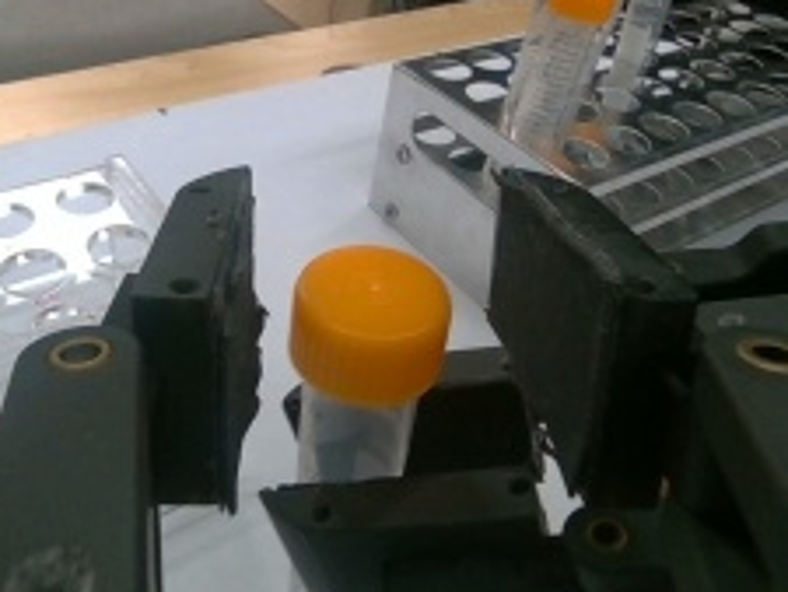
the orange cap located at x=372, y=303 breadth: 2.0 cm.
